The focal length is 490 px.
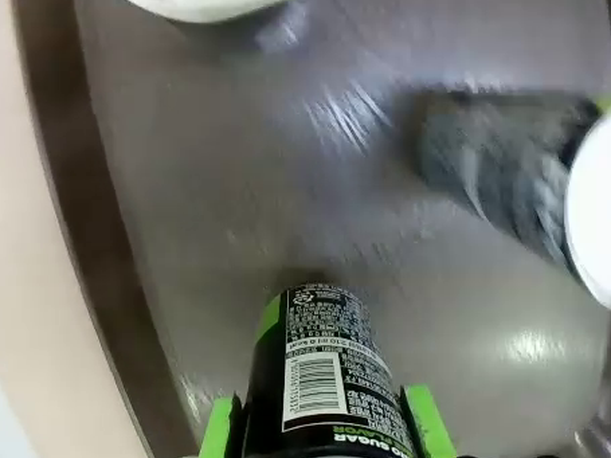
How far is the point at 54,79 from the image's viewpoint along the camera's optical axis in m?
0.17

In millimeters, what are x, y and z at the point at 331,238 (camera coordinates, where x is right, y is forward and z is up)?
(11, 217, -4)

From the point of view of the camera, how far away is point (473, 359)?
0.24 m

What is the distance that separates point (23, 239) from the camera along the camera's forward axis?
20.8cm

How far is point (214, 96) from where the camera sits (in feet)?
0.64

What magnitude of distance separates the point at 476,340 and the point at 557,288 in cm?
5.3

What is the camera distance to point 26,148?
0.640 feet

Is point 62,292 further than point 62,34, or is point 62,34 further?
point 62,292

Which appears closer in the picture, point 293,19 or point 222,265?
point 293,19

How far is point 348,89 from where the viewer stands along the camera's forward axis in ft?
0.65

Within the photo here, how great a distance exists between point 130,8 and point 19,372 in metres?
0.20

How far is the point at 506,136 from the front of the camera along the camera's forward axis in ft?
0.42

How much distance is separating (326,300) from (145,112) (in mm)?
108

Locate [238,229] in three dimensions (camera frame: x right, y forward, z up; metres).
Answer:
(-0.029, 0.212, 0.000)

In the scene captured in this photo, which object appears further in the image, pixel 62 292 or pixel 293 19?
pixel 62 292

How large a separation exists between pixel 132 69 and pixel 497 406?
259 millimetres

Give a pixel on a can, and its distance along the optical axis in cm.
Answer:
[318,365], 14.3 cm

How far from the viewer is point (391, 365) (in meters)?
0.24
